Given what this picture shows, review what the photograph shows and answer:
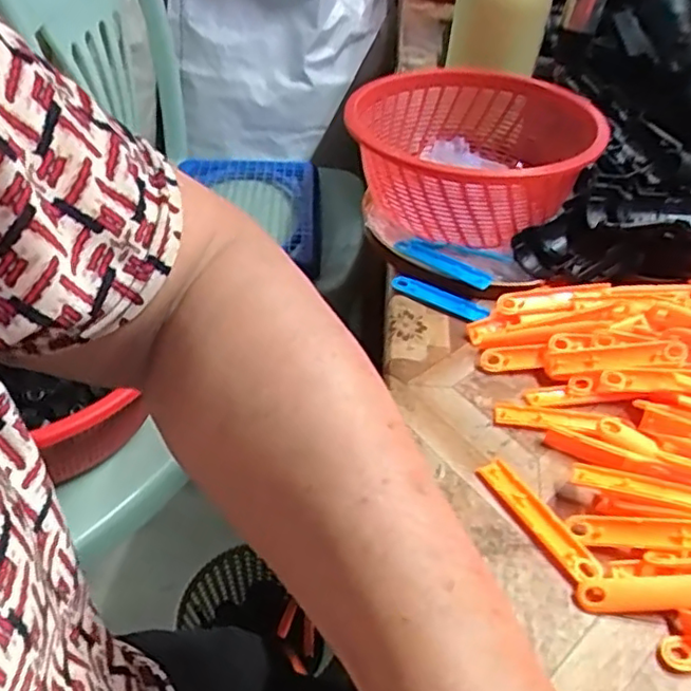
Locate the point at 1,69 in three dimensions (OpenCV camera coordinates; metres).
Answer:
(-0.104, -0.084, 0.202)

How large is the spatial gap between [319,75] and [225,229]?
3.049 ft

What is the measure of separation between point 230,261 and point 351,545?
0.13 metres

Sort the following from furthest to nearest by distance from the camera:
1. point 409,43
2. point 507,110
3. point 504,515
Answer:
point 409,43 → point 507,110 → point 504,515

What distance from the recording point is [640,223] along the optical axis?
43.7 cm

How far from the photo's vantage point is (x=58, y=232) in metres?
0.22

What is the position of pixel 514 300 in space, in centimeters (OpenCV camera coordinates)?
(10.6, -2.8, 42.1)

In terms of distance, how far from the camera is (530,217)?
1.513 ft

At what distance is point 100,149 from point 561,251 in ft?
1.08

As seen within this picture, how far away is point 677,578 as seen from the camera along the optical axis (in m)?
0.29

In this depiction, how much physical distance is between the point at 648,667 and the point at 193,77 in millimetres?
1116

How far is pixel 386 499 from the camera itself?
20.3 centimetres

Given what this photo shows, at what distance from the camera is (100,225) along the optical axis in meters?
0.23

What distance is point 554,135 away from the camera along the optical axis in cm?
54.2

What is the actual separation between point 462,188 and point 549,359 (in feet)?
0.40

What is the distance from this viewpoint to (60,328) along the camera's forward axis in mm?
223

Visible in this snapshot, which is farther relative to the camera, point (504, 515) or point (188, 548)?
point (188, 548)

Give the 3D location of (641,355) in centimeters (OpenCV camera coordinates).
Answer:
(17.1, 0.6, 38.4)

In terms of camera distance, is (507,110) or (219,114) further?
(219,114)

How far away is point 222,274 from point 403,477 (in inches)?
4.53

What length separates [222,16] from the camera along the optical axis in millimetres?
1102

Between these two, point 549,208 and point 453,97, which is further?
point 453,97

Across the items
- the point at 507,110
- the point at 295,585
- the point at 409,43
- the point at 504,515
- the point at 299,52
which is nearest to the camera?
the point at 295,585
